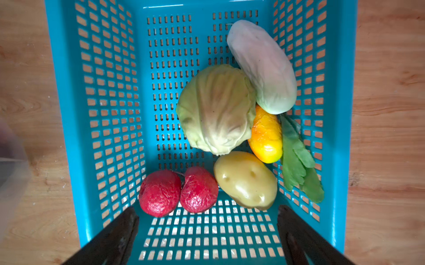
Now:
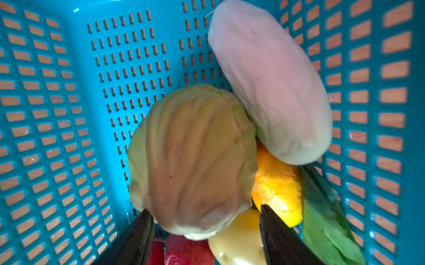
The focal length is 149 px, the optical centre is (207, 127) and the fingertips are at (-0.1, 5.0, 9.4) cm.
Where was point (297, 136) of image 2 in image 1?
[279, 92]
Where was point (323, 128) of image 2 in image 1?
[292, 88]
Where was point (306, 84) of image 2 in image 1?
[284, 65]
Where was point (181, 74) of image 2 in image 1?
[206, 58]
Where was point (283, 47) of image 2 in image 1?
[273, 46]
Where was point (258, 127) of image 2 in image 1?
[257, 89]
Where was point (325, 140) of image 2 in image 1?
[293, 95]
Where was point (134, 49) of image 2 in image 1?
[177, 38]
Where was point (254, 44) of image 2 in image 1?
[257, 43]
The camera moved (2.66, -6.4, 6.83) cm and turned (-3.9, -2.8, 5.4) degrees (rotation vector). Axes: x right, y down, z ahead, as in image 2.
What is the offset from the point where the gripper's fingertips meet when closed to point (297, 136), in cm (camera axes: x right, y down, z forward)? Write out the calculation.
Same point in image 1: (279, 92)
Lens distortion: small
Without the rotation = (279, 92) rotated by (3.9, 2.8, -5.4) degrees = (285, 73)
Disparity in y = 73 - 136 = -63 px
Pixels from centre = 73 - 127 = -54 px
Depth = (focal length × move down - pixels from centre × move ahead) / disparity = (149 × (-6.4) - (-54) × 6.83) / (-63) = (-953.6 - (-368.82)) / (-63) = -584.78 / (-63) = 9.3 cm
Right of the camera = (x - centre x) × depth / focal length = (297 - 207) × 9.3 / 149 = 5.6 cm
Down from the camera = (y - centre y) × depth / focal length = (136 - 127) × 9.3 / 149 = 0.6 cm
From the fingertips = (right, down, depth) - fingertips = (5.6, 0.6, 9.3) - (-0.1, 5.0, 9.4) = (5.7, -4.4, -0.1) cm
If I closed now, would that point be between the fingertips? no
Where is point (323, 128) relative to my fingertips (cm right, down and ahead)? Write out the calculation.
Same point in image 1: (292, 88)
Lens distortion: small
Without the rotation = (292, 88) rotated by (3.9, 2.8, -5.4) degrees = (299, 67)
Disparity in y = 67 - 128 = -61 px
Pixels from centre = 67 - 127 = -60 px
Depth = (focal length × move down - pixels from centre × move ahead) / disparity = (149 × (-6.4) - (-60) × 6.83) / (-61) = (-953.6 - (-409.8)) / (-61) = -543.8 / (-61) = 8.9 cm
Right of the camera = (x - centre x) × depth / focal length = (323 - 207) × 8.9 / 149 = 6.9 cm
Down from the camera = (y - centre y) × depth / focal length = (128 - 127) × 8.9 / 149 = 0.1 cm
From the fingertips = (right, down, depth) - fingertips = (6.9, 0.1, 8.9) - (-0.1, 5.0, 9.4) = (7.0, -4.9, -0.5) cm
If I closed now, would that point be between the fingertips? no
